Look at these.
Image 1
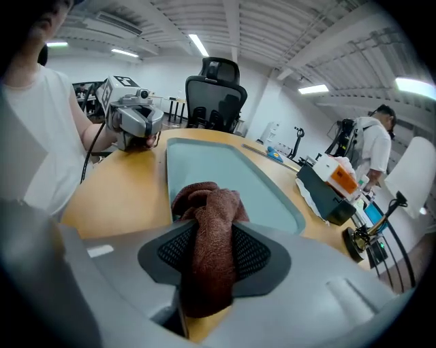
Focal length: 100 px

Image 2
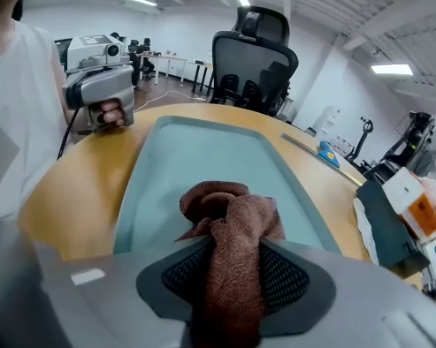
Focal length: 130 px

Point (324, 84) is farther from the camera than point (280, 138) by 209 centimetres.
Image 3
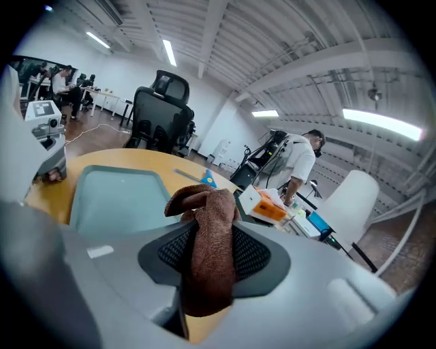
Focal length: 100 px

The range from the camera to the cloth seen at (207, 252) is 7 centimetres.
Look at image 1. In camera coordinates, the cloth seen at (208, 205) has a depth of 10 centimetres.
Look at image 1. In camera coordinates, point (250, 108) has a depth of 349 centimetres.
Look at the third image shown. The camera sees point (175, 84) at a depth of 55 centimetres.
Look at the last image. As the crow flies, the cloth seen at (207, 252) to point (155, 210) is 23 centimetres.
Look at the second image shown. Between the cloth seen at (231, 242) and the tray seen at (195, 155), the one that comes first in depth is the cloth.
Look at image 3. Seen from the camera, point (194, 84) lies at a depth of 325 centimetres.
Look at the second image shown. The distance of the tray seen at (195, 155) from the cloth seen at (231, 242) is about 15 centimetres.
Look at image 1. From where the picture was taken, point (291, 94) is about 288 centimetres away.
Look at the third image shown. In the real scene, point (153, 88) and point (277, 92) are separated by 314 centimetres, point to point.
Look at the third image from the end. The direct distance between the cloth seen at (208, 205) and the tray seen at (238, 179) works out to 15 centimetres.
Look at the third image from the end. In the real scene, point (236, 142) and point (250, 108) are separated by 391 centimetres, point to point.
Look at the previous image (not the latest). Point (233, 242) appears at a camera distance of 8 centimetres.
